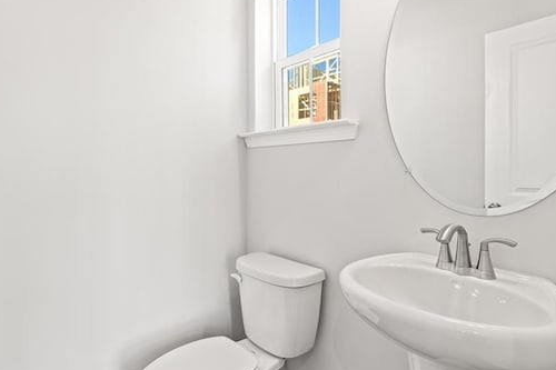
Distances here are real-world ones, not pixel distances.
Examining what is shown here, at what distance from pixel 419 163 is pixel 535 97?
331 millimetres

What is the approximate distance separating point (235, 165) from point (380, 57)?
2.73 ft

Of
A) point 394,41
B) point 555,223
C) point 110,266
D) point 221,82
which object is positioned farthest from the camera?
point 221,82

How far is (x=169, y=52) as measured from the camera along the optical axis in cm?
143

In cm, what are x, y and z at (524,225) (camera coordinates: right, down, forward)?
(62, 10, 90)

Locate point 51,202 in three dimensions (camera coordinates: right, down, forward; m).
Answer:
(-0.79, 0.06, 1.19)

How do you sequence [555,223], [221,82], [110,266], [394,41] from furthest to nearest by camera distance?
[221,82] → [110,266] → [394,41] → [555,223]

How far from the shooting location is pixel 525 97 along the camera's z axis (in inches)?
34.9

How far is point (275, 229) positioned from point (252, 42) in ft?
3.01

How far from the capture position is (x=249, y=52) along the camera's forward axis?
1.70 meters

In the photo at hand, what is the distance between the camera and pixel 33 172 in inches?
45.2

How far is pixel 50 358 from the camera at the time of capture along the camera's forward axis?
122 centimetres

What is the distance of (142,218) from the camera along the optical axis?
54.7 inches

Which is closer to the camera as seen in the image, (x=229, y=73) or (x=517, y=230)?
(x=517, y=230)

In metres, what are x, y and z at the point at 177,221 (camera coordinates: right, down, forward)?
(-0.44, 0.16, 1.49)

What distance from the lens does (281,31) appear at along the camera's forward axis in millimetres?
1752

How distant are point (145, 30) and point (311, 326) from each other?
4.43 ft

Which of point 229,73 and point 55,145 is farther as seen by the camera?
point 229,73

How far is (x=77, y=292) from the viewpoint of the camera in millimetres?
1256

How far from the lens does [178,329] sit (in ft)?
4.99

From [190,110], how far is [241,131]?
11.4 inches

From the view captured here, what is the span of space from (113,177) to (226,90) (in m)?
0.65

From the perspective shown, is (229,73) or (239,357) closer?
(239,357)
